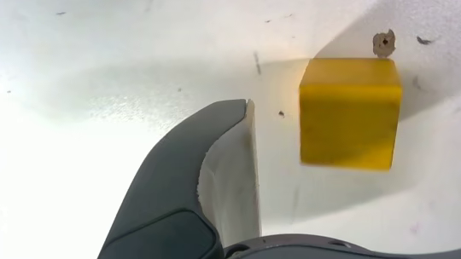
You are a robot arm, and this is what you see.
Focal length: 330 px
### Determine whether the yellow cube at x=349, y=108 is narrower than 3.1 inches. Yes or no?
yes

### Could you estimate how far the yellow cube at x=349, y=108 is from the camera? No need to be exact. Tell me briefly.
Roughly 5 inches from the viewpoint.

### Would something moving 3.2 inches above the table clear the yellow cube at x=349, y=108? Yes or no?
yes

